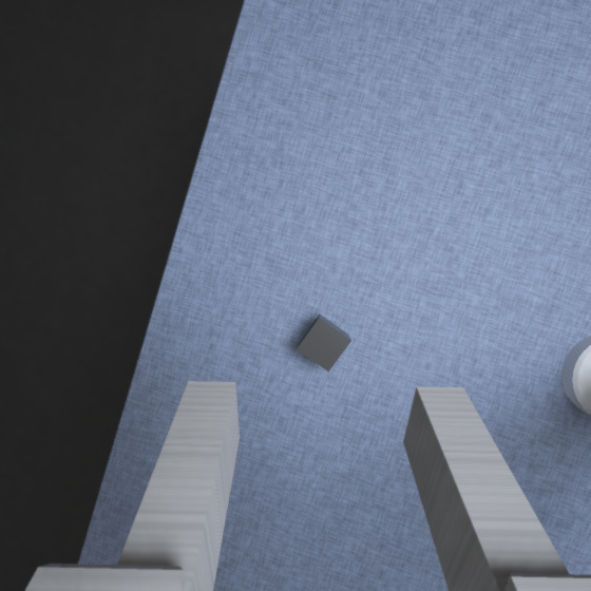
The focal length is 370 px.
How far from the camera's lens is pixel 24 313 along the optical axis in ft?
4.446

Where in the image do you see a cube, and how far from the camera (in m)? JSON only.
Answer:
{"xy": [324, 342], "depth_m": 0.366}

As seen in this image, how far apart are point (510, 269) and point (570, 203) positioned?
9.0cm

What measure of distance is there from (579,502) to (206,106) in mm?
1386

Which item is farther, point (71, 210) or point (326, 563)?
point (71, 210)

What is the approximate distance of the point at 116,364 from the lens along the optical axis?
134.0 cm

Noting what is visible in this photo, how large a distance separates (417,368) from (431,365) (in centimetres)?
1.5

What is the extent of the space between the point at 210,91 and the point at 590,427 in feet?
4.470

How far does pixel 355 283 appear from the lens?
1.313ft

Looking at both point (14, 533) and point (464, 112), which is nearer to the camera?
point (464, 112)

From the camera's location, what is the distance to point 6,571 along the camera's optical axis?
1413 millimetres

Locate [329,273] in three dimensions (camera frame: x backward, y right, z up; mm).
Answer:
(-402, 38, 24)

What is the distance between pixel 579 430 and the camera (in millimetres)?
391

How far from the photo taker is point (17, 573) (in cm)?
141.1

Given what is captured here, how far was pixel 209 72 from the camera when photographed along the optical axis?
126.3 centimetres

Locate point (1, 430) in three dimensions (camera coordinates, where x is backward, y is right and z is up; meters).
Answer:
(-1.385, -1.112, -0.509)

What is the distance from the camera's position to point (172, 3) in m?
1.261

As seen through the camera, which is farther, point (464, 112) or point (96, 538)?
point (96, 538)
